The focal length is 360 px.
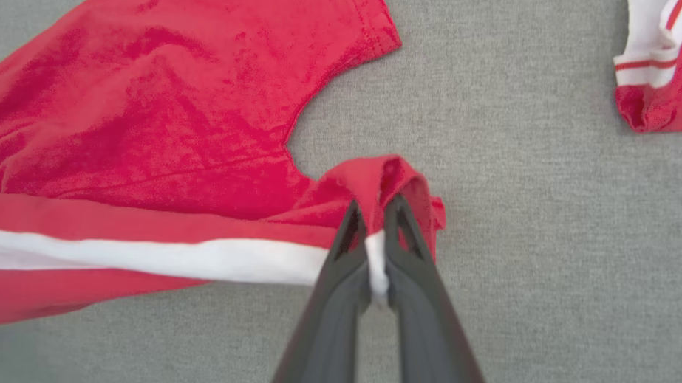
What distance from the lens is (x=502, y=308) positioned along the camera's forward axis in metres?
0.188

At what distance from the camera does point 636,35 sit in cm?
17.5

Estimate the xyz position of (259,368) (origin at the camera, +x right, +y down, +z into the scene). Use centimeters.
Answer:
(-4.7, 10.1, 21.6)

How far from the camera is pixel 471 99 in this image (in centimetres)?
20.1

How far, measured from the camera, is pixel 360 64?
0.217 m

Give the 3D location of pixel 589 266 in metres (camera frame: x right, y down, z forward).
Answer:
(0.127, 0.038, 0.181)

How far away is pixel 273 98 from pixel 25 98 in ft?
0.602

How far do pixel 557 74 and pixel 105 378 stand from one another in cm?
33.0

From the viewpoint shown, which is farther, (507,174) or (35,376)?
(35,376)

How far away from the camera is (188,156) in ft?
0.741

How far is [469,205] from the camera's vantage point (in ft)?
0.638

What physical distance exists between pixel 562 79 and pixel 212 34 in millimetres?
208

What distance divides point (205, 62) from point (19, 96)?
14.3 centimetres

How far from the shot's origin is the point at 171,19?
9.05 inches

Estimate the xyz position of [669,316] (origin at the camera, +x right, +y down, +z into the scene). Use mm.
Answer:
(164, 63, 173)

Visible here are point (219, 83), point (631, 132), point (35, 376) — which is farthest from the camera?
point (35, 376)

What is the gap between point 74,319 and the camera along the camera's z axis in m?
0.244

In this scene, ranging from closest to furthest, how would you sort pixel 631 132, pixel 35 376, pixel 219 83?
pixel 631 132, pixel 219 83, pixel 35 376

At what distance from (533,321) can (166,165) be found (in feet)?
0.743

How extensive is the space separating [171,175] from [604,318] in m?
0.252

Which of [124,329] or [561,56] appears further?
[124,329]

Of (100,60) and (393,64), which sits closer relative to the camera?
(393,64)

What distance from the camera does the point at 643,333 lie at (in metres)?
0.175
